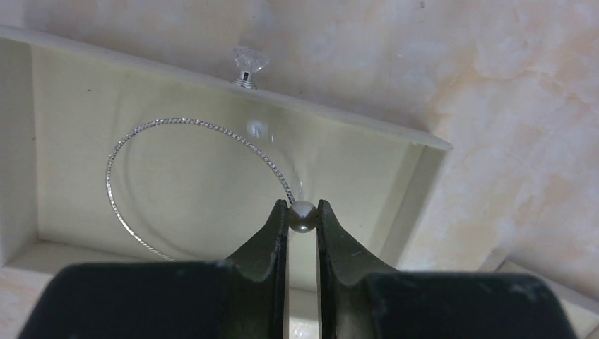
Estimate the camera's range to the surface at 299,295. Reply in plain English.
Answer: Somewhere near 216 millimeters.
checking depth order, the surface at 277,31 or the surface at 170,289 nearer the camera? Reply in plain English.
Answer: The surface at 170,289, it seems.
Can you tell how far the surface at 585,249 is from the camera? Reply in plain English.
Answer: About 217 millimeters.
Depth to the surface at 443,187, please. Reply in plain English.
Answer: 198 millimeters from the camera.
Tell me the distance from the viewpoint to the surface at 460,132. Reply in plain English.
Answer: Its depth is about 185 millimeters.
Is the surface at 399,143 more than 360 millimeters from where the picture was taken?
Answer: no
